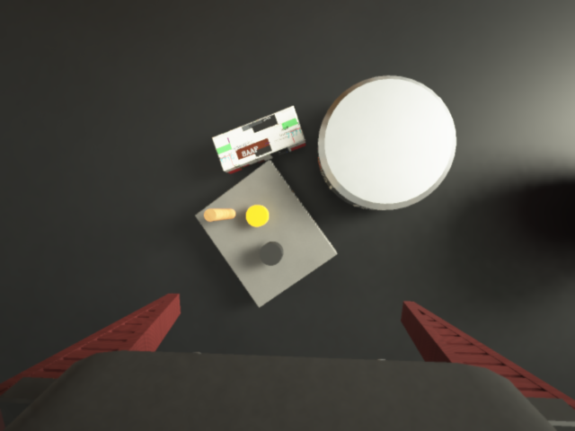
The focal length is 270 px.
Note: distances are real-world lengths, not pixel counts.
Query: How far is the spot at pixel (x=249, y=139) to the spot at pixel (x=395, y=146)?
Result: around 10 cm
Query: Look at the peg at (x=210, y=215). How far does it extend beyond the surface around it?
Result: around 4 cm
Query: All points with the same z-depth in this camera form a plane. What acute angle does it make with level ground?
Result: around 6°
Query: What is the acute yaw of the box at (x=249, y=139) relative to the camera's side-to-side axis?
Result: around 19°
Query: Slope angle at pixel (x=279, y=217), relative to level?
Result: around 0°
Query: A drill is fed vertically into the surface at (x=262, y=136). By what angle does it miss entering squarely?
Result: around 0°
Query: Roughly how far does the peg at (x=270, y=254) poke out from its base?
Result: around 1 cm
